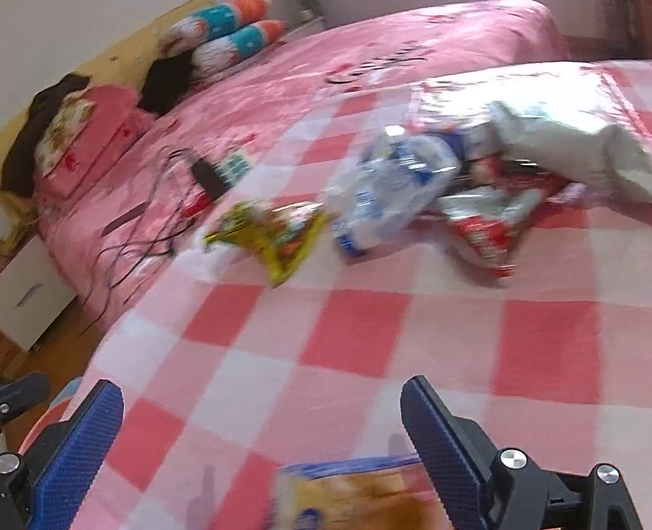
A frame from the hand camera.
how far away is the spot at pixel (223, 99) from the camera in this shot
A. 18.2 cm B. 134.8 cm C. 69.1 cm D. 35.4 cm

B. 134.8 cm

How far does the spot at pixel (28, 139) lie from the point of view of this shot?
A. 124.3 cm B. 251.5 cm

A. 124.3 cm

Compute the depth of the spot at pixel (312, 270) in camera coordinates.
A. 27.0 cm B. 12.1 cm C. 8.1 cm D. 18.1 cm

A. 27.0 cm

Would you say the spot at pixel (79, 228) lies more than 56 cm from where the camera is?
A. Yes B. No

A. Yes

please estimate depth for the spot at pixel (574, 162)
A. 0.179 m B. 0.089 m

A. 0.179 m

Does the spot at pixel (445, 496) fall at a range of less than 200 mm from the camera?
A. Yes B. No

A. Yes

